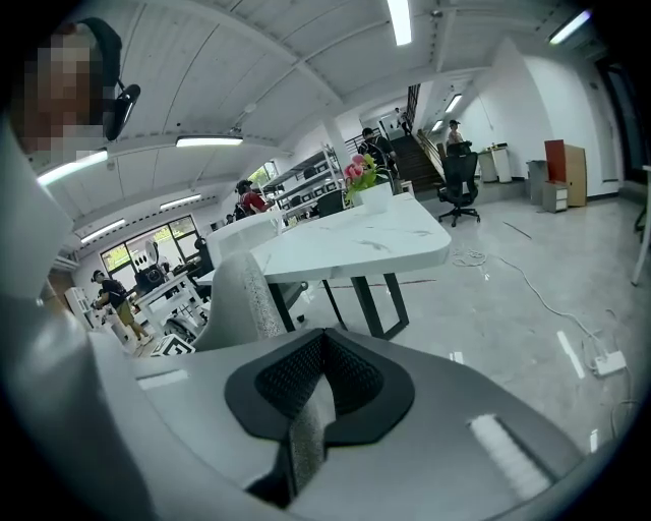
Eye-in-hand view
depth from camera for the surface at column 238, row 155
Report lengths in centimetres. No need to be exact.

318 centimetres

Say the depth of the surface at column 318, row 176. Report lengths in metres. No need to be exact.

2.87 metres

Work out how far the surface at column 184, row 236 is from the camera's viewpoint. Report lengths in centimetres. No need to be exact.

426 centimetres

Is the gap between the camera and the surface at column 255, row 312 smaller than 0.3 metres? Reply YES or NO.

YES

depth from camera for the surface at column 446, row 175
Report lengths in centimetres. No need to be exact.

160 centimetres

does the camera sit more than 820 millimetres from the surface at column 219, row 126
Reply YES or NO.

YES

